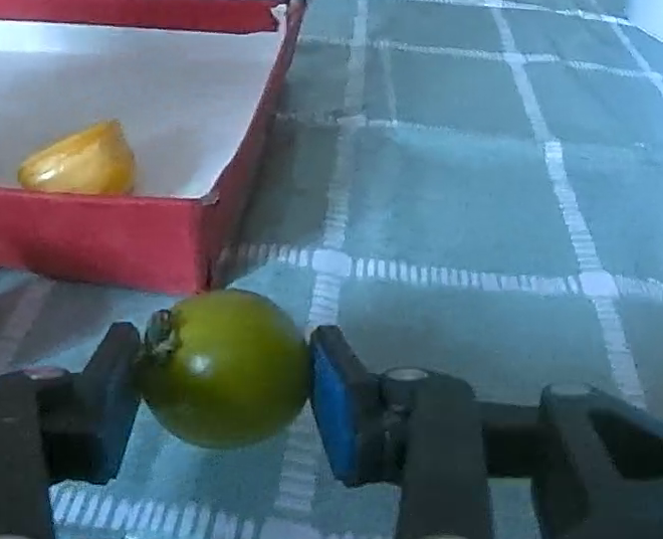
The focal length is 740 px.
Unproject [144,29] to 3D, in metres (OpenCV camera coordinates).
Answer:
(-0.096, -0.123, 0.364)

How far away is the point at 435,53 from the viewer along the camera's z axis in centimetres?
40.9

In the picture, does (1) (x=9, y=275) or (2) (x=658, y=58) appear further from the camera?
(2) (x=658, y=58)

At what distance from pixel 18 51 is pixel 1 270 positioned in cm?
19.6

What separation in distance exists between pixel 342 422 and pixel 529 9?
458 mm

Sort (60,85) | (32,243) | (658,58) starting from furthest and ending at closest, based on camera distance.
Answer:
(658,58)
(60,85)
(32,243)

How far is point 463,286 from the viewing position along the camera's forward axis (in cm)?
24.3

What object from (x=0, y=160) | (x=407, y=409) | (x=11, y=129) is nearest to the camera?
(x=407, y=409)

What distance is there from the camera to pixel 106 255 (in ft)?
0.710

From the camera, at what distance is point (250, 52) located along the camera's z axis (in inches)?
14.35

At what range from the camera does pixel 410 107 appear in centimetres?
35.0

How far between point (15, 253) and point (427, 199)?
0.151 metres

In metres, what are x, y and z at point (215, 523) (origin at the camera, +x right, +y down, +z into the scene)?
(-0.025, 0.058, 0.163)

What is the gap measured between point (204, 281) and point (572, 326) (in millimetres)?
115

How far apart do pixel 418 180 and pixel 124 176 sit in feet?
0.377

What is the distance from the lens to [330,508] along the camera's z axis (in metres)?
0.170

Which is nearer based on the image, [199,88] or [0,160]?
[0,160]

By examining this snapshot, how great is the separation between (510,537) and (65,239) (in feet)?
0.490

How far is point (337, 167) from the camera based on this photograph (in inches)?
11.78

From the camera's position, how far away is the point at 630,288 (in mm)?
244

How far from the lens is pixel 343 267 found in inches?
9.67

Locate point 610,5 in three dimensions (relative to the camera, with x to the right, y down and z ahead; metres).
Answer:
(0.219, -0.192, 0.520)

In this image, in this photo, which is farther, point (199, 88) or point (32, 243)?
point (199, 88)
